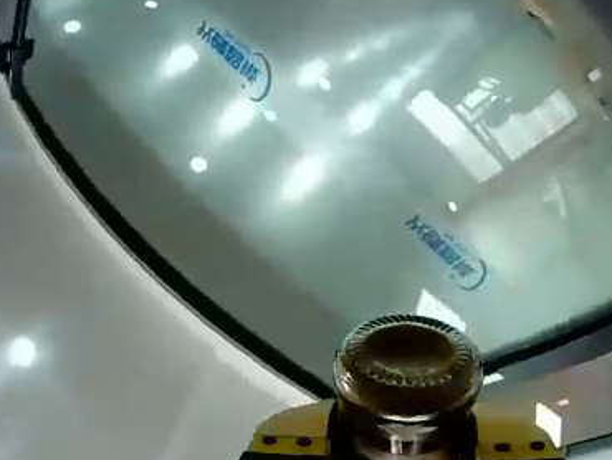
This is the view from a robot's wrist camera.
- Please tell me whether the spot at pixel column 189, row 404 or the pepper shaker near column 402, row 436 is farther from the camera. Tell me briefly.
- The spot at pixel column 189, row 404 sits farther back.
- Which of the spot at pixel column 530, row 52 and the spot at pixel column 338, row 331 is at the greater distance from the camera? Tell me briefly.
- That's the spot at pixel column 338, row 331.
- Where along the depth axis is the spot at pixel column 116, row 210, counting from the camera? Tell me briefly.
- 1368 mm or so.
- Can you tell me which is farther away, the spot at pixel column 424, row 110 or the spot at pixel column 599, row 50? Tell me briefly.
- The spot at pixel column 424, row 110 is further.
